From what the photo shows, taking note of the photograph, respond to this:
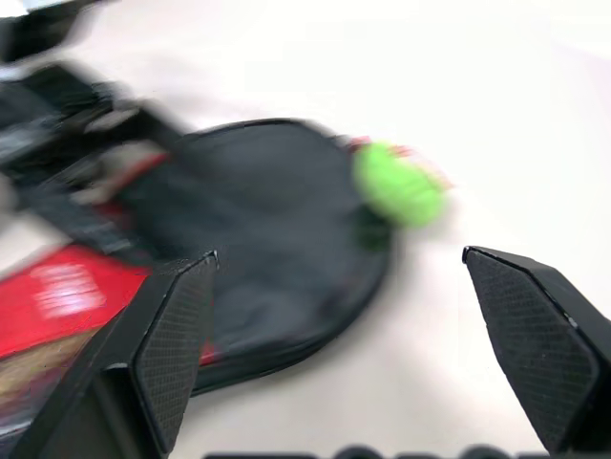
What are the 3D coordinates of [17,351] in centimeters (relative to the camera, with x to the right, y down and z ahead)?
(-12.6, 5.5, 16.6)

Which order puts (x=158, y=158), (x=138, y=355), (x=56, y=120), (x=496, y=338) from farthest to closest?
(x=158, y=158)
(x=56, y=120)
(x=496, y=338)
(x=138, y=355)

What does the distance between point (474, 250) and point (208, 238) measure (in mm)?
155

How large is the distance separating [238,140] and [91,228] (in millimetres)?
118

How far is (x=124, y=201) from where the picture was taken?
22.7 cm

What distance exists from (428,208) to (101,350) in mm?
194

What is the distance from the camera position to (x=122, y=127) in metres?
0.234

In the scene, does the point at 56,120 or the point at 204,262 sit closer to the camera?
the point at 204,262

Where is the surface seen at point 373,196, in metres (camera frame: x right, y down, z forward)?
(0.045, -0.020, 0.231)

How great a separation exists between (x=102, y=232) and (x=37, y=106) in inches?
2.57

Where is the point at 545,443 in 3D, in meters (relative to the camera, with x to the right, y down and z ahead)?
(0.046, 0.040, 0.069)

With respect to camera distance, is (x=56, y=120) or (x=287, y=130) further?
(x=287, y=130)

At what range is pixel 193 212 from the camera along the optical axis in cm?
23.0

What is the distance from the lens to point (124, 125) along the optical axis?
9.31 inches

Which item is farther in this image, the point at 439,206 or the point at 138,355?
the point at 439,206

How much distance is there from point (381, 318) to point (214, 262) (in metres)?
0.127

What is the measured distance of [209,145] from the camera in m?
0.260

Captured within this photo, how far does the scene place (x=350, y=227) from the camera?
226mm

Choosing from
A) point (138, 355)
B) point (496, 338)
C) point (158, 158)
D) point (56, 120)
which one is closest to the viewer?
point (138, 355)

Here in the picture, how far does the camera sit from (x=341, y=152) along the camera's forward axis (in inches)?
10.14

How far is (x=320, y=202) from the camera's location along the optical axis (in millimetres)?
236

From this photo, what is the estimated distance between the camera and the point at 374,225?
22.7cm
